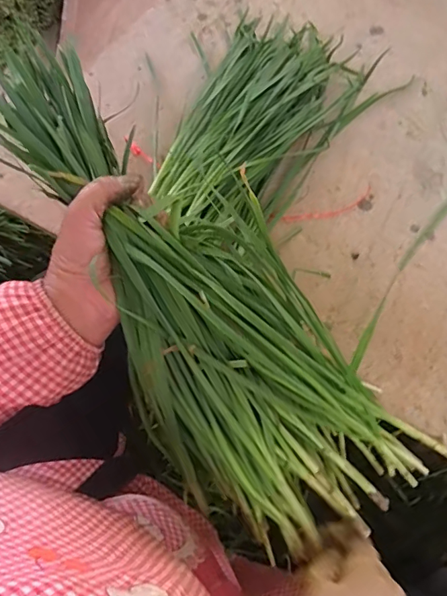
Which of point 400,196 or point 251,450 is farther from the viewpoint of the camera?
point 400,196

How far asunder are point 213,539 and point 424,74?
2.189ft

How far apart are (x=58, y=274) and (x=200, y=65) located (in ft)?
1.537

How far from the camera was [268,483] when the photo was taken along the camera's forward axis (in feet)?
1.095

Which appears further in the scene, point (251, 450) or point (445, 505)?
point (445, 505)

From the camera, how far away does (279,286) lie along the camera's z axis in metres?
0.372

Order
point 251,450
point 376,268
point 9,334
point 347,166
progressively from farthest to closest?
point 347,166
point 376,268
point 251,450
point 9,334

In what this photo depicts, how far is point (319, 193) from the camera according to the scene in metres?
0.568

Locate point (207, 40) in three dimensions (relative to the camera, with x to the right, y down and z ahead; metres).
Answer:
(-0.024, -0.370, 0.682)

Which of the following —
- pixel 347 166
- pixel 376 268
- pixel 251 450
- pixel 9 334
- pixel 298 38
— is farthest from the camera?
pixel 298 38

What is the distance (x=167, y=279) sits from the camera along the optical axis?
12.43 inches

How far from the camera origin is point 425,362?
0.482 m

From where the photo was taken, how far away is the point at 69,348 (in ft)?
1.038

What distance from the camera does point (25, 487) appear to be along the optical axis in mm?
294

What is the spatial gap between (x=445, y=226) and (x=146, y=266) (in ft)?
1.305

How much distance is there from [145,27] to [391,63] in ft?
1.156

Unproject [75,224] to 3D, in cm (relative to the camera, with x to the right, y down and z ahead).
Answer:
(-9.9, -4.9, 31.0)

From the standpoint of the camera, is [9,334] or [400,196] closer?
[9,334]

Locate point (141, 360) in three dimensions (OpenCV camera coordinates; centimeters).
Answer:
(-5.8, 4.4, 32.5)

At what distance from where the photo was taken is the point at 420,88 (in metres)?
0.659

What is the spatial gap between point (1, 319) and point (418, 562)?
698 millimetres

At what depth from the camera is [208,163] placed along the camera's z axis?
1.733 ft
